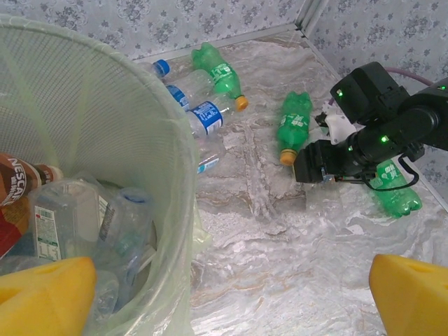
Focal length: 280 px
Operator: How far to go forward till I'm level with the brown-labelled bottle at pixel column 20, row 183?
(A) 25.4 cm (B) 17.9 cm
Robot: B
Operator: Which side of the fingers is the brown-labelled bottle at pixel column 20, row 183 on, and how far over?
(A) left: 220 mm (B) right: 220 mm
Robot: A
